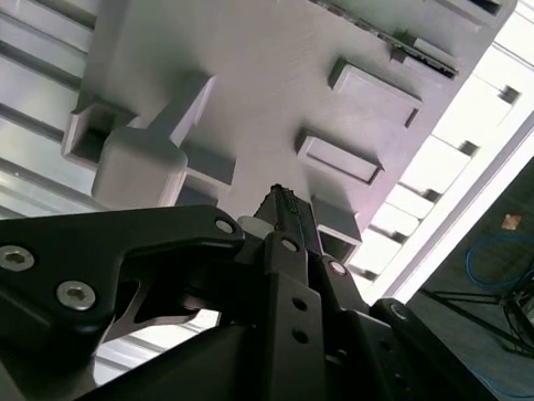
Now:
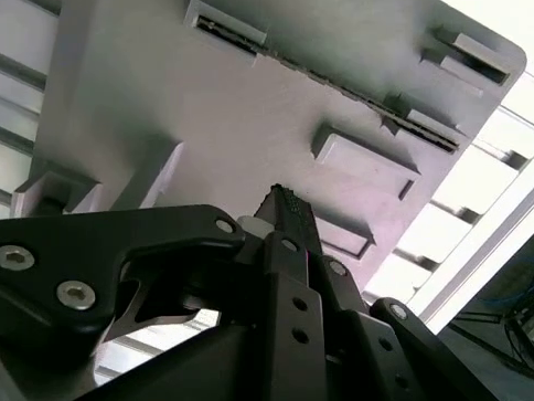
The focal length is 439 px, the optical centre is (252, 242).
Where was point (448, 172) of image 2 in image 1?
[449, 104]
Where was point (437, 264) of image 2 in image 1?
[439, 195]
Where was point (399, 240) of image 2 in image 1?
[405, 172]
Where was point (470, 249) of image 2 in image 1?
[469, 180]
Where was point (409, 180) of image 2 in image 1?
[414, 109]
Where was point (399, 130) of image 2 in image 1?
[406, 58]
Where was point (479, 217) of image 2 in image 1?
[476, 149]
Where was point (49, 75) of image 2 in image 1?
[98, 16]
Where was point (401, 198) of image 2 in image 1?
[406, 126]
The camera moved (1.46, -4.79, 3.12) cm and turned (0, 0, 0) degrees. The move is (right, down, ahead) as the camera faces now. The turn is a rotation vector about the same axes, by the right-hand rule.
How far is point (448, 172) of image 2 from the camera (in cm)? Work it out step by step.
Match in image 1: (449, 104)
Lens distortion: small
Without the rotation = (449, 104) rotated by (0, 0, 0) degrees = (449, 104)
Parallax in y = 104 - 172 = -68 px
Pixels from centre = 104 - 242 = -138 px
Depth = (focal length * move down - pixels from centre * move ahead) / parallax = (439 * (-4.79) - (-138) * 3.12) / (-68) = (-2102.81 - (-430.56)) / (-68) = -1672.25 / (-68) = 24.6 cm
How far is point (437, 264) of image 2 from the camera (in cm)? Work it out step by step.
Match in image 1: (439, 195)
Lens distortion: small
Without the rotation = (439, 195) rotated by (0, 0, 0) degrees = (439, 195)
Parallax in y = 195 - 264 = -69 px
Pixels from centre = 195 - 242 = -47 px
Depth = (focal length * move down - pixels from centre * move ahead) / parallax = (439 * (-4.79) - (-47) * 3.12) / (-69) = (-2102.81 - (-146.64)) / (-69) = -1956.17 / (-69) = 28.4 cm
